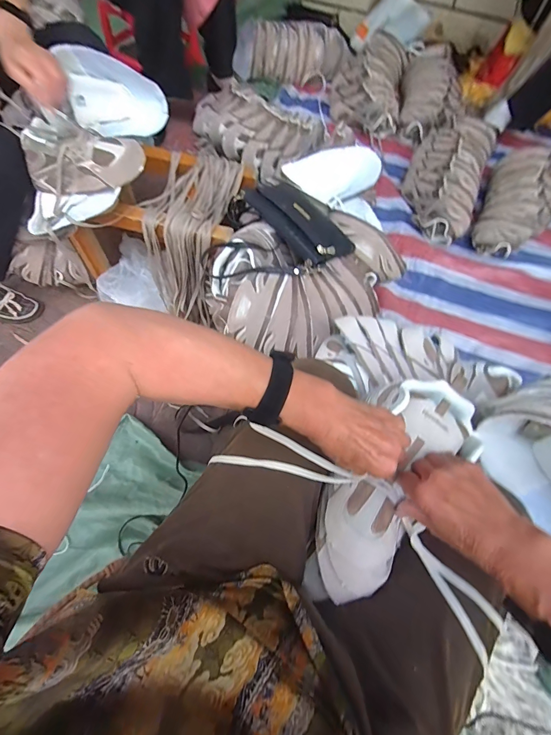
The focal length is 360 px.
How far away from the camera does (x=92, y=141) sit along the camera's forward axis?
67.0cm

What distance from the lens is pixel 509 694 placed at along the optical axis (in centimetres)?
64.8

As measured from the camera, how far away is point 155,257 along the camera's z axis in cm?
80.9

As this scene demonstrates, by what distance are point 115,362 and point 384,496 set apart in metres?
0.31

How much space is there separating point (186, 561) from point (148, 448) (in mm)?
491

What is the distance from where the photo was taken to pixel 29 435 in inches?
7.55

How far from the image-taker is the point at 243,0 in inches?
61.85

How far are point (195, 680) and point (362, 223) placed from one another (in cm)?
75.9

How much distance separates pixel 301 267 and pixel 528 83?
47.94 inches

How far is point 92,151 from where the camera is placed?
2.198ft

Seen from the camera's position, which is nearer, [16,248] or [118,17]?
[16,248]

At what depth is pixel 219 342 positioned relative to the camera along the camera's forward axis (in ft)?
0.96

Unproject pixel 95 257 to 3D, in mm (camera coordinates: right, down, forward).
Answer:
(-444, -271, 889)

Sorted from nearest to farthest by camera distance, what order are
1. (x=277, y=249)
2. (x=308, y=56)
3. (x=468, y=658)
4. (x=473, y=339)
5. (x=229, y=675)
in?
(x=229, y=675), (x=468, y=658), (x=277, y=249), (x=473, y=339), (x=308, y=56)

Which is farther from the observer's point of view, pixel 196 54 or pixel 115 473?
pixel 196 54

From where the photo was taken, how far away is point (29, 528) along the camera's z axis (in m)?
0.18

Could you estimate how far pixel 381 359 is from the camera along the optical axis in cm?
58.8

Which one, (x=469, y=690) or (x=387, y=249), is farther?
(x=387, y=249)

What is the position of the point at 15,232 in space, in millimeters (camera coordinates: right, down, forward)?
(-579, -300, 801)

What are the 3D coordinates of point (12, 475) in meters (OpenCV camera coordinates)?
(-0.130, 0.053, 0.178)

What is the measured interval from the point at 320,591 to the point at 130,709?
279 millimetres

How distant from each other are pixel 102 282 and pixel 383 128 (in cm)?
118.9

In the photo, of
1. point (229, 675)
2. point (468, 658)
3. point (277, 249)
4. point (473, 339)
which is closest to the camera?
point (229, 675)
